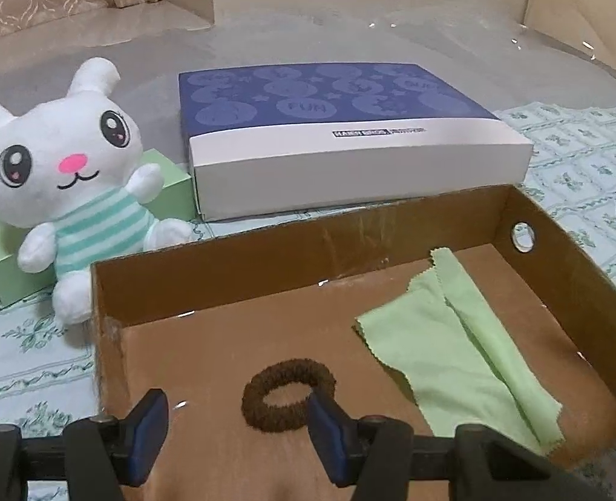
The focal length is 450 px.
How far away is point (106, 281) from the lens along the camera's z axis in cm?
26.2

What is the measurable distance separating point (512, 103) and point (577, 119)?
0.443 feet

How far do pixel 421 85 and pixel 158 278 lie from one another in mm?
434

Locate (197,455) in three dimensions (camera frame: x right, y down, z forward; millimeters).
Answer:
(-60, 115, 230)

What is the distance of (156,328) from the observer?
29.6 cm

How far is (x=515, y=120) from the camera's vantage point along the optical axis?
0.646m

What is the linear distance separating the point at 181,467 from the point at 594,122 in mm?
861

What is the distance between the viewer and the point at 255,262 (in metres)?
0.304

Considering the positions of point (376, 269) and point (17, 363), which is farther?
point (376, 269)

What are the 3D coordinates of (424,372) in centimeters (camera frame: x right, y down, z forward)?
(7.7, 7.6, 27.8)

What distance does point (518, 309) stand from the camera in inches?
13.23

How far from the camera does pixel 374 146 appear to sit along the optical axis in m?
0.401

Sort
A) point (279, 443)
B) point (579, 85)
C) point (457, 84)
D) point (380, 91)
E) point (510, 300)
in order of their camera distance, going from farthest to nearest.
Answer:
point (579, 85) → point (457, 84) → point (380, 91) → point (510, 300) → point (279, 443)

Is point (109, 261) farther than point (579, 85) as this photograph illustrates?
No

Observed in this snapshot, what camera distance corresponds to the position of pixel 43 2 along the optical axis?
53.07 inches

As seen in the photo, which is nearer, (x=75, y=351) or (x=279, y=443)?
(x=279, y=443)

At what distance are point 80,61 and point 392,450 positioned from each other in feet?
3.242

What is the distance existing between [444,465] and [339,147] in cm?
33.5

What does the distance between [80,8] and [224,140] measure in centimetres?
157.9

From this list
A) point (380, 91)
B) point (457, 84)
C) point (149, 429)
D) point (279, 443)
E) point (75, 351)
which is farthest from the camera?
point (457, 84)

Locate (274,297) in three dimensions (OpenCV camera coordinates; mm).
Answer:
(-24, 34, 325)

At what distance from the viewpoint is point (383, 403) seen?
0.267 metres

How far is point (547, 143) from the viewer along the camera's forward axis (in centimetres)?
58.9
